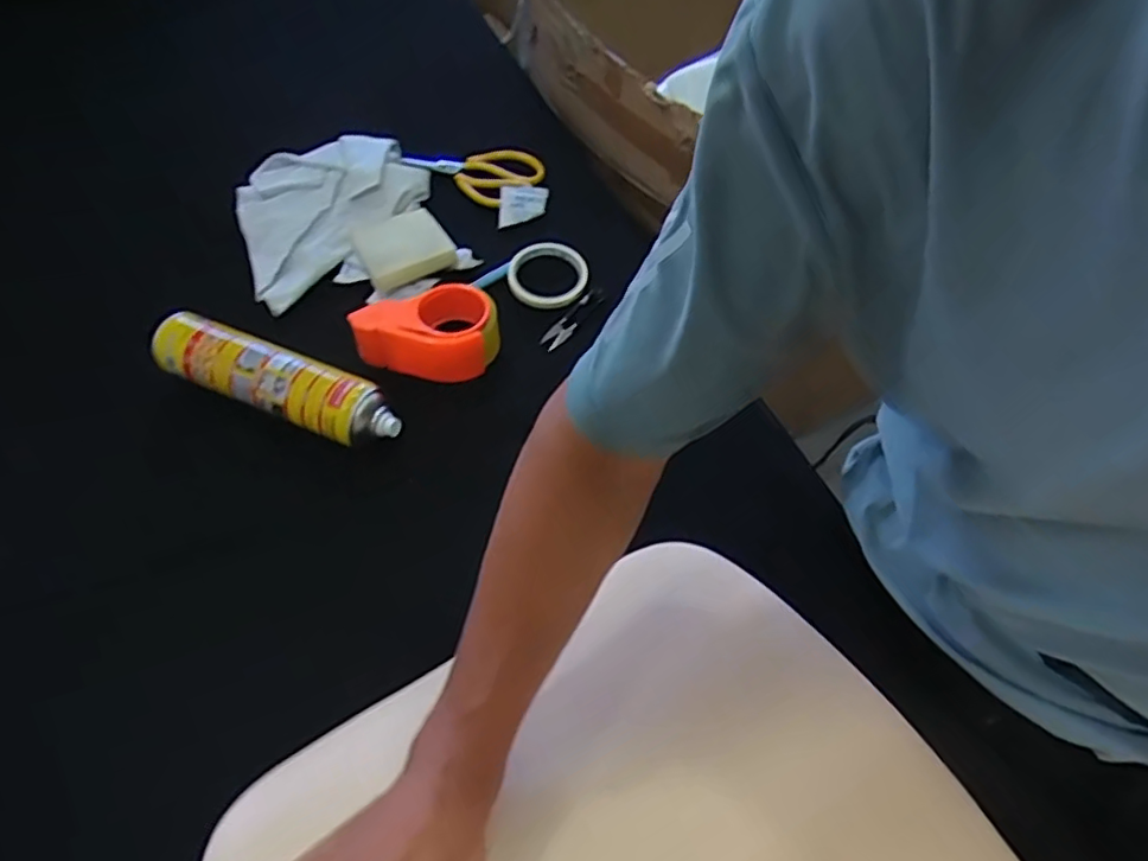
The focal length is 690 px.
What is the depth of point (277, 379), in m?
0.653
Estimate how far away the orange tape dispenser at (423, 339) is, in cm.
72.2
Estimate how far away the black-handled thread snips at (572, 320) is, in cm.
77.6
